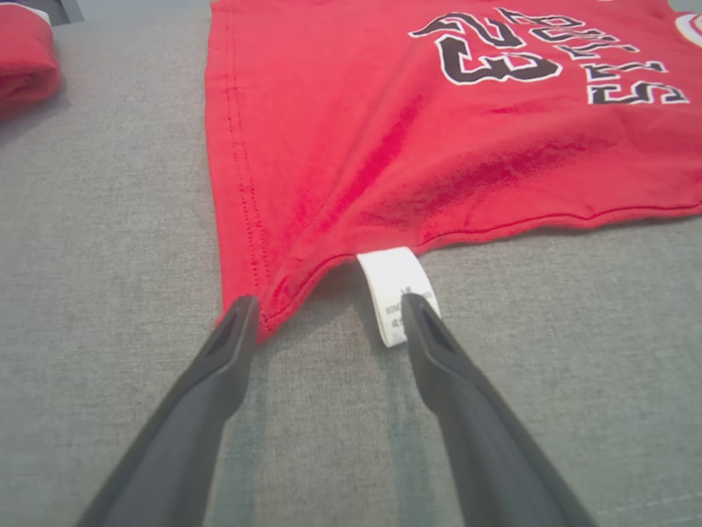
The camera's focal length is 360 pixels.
**Is distance camera to the surface at [28, 47] smaller than 410 millimeters?
Options: No | Yes**
Yes

**Is distance camera to the white care label at [391, 285] smaller than 200 millimeters?
Options: No | Yes**
Yes

**Is distance camera to the surface at [485, 293] smaller than 70 millimeters?
Options: Yes | No**
No

